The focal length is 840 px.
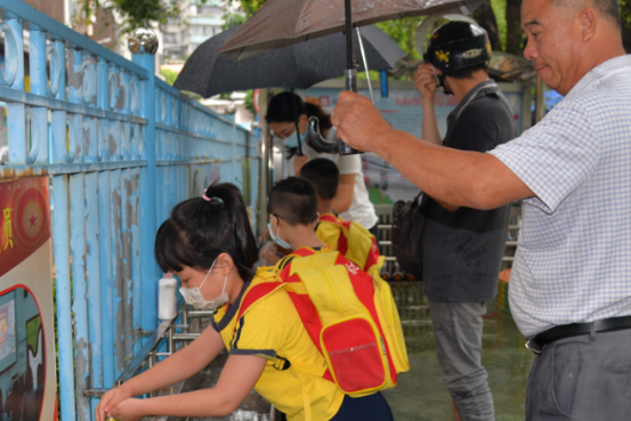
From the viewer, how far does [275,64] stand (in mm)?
6179

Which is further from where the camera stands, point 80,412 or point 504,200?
point 80,412

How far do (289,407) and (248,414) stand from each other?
0.76 metres

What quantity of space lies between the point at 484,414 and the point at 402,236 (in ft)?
2.84

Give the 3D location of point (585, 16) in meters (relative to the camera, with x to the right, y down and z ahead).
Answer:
(0.68, -0.49, 2.10)

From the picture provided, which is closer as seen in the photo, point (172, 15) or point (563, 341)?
point (563, 341)

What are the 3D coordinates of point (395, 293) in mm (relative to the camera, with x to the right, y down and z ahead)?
(884, 920, 9157)

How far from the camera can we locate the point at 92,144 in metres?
2.59

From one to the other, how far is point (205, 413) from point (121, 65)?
52.0 inches

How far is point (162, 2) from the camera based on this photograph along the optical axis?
13.2m

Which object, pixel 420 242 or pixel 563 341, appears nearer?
pixel 563 341

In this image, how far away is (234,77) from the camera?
6001 millimetres

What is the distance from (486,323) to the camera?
7557mm

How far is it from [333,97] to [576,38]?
702cm

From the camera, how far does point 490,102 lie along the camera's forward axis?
341cm

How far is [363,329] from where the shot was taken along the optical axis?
2313 mm

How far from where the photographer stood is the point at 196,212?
7.99 ft

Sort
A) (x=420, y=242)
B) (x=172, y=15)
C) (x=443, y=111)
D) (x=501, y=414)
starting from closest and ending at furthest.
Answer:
(x=420, y=242) < (x=501, y=414) < (x=443, y=111) < (x=172, y=15)

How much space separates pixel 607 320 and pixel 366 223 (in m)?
2.86

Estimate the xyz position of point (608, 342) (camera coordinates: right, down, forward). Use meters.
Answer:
(0.72, 0.33, 2.01)

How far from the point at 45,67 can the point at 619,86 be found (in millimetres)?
1390

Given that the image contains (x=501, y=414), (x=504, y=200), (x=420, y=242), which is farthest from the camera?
(x=501, y=414)

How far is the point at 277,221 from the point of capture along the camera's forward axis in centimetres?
317
